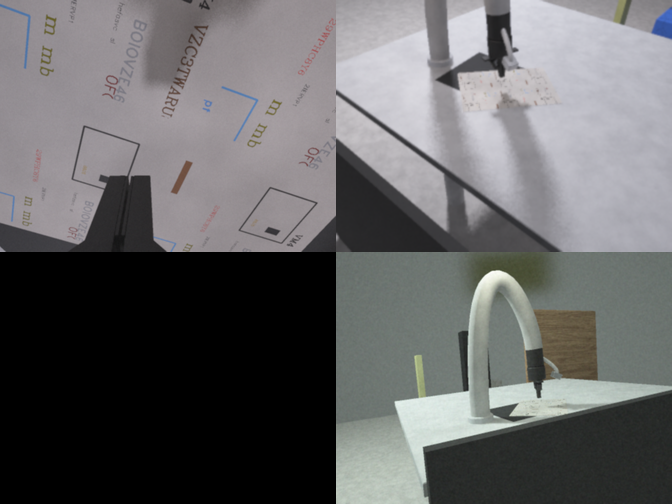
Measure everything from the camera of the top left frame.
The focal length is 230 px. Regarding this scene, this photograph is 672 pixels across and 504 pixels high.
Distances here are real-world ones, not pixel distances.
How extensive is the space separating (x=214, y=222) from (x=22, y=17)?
15.9cm

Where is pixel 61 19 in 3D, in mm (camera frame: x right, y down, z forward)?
(-49, -49, 105)

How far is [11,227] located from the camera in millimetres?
166

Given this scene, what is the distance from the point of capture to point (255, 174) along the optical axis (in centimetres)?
13.8

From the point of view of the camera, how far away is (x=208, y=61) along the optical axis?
11.1cm

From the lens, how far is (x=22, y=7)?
0.337 feet

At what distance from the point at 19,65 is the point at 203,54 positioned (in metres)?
0.09

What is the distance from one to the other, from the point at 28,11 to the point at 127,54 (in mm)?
48

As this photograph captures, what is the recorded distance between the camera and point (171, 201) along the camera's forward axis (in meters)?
0.15

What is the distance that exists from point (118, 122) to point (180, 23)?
0.194 feet

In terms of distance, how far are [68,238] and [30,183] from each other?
2.08 inches

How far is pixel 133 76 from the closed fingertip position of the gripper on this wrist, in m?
0.05

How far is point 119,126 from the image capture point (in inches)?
5.01

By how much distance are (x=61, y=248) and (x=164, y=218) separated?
0.284 feet

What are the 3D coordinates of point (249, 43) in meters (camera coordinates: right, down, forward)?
(0.037, -0.038, 0.107)

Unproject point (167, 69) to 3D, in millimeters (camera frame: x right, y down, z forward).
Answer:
(0, -28, 113)

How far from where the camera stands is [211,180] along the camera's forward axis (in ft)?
0.46

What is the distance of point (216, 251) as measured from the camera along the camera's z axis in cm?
16.9

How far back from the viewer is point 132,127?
0.13 metres
